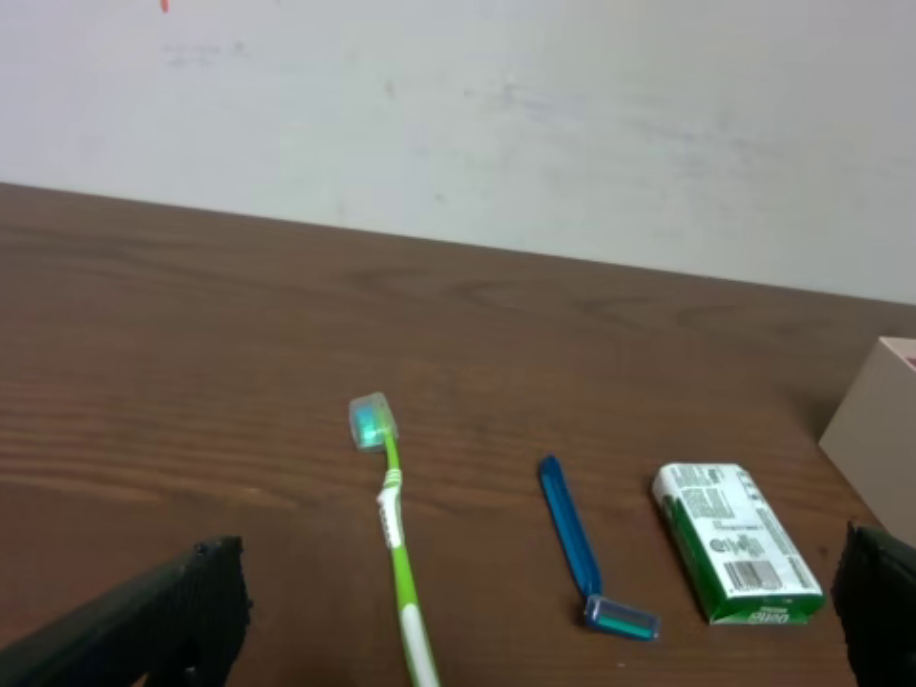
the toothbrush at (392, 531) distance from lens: 292 mm.
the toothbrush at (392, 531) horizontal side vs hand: Left.
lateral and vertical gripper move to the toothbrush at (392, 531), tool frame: Left: 64 mm, down: 135 mm.
